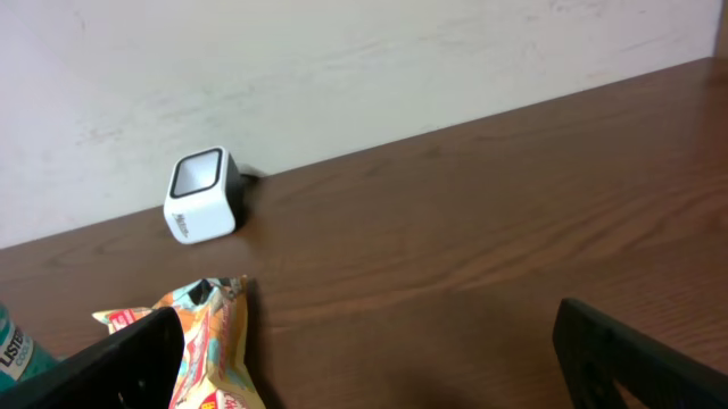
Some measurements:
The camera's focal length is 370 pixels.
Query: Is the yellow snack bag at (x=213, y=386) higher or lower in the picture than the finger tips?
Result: lower
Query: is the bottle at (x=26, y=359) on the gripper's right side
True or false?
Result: false
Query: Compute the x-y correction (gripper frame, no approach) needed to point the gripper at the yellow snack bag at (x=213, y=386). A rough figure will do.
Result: left by 9 centimetres; down by 12 centimetres
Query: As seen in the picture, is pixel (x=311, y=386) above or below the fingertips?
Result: below
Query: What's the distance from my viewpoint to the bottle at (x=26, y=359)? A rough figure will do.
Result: 28 centimetres
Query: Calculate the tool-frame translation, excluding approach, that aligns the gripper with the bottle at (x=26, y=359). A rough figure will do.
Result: left by 25 centimetres; down by 15 centimetres
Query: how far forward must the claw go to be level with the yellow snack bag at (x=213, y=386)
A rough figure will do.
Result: 8 centimetres
